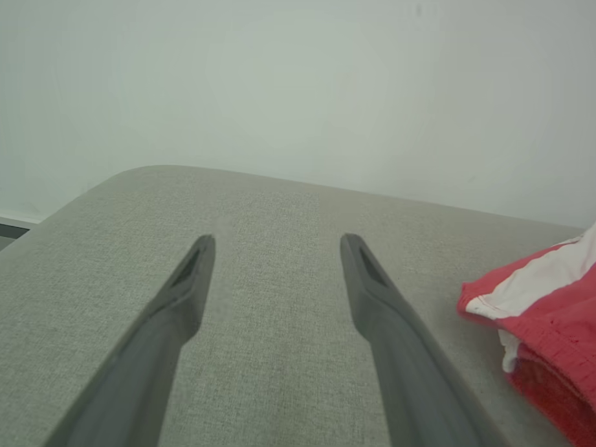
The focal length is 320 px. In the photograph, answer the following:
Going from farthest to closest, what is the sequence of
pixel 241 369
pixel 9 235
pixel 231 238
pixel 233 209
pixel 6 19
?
pixel 9 235
pixel 6 19
pixel 233 209
pixel 231 238
pixel 241 369

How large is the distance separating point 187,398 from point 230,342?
0.145 ft

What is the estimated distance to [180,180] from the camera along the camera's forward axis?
0.413 metres

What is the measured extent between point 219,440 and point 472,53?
611 millimetres

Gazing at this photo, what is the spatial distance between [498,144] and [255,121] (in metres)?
0.436

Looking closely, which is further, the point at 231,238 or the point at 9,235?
the point at 9,235

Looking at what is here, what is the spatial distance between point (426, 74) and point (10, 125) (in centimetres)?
82.7

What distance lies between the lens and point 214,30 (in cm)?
51.5

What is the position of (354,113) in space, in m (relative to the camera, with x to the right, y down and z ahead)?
(0.100, -0.194, 0.565)

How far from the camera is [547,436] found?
0.184 meters

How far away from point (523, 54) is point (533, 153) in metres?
0.171

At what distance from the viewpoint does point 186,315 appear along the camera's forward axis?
8.1 cm

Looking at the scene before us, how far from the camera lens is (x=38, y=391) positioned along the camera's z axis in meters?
0.166

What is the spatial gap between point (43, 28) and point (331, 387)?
2.426 feet

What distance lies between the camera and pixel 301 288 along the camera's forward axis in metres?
0.257

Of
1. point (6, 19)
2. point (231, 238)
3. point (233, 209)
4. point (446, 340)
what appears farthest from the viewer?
point (6, 19)

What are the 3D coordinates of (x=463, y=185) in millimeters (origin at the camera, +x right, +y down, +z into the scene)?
(312, -72, 614)

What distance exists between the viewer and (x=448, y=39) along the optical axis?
0.505m

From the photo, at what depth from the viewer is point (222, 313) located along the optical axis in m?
0.228

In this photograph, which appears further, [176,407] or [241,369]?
[241,369]

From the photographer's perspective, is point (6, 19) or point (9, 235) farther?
point (9, 235)

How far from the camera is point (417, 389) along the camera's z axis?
62 millimetres

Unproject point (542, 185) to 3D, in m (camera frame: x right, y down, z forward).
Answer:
(0.456, -0.070, 0.604)
